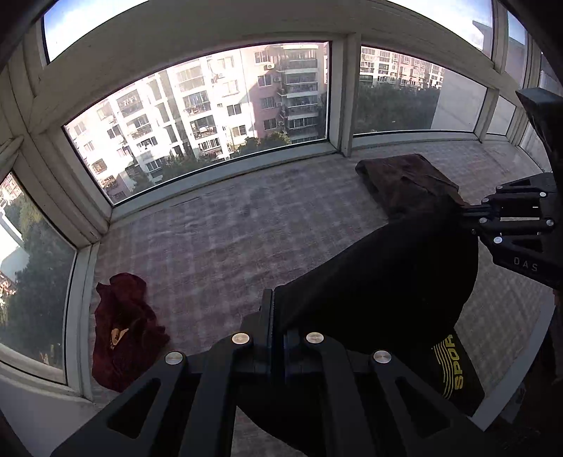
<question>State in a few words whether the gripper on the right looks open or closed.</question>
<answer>Closed on dark fabric</answer>
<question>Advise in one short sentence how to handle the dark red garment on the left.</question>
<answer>Grip it gently by a fold and lift it slowly so it doesn't snag or stretch.</answer>
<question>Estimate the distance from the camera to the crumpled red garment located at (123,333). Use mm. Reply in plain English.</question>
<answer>It's about 255 millimetres away.</answer>
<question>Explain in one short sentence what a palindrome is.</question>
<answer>A palindrome is a word or phrase that reads the same forwards and backwards.</answer>
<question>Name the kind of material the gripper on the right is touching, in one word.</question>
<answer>Fabric</answer>
